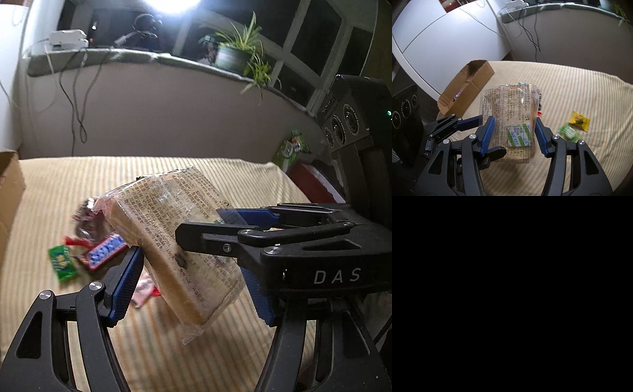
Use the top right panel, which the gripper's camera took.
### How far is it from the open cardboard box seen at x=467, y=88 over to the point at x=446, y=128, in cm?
18.8cm

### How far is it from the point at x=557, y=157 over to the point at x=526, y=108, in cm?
6.7cm

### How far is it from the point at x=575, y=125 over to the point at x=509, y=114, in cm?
14.1cm

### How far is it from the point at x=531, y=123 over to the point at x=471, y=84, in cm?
25.5cm

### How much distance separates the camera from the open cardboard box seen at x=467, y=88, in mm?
279mm

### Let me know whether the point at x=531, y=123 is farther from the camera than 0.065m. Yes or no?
yes

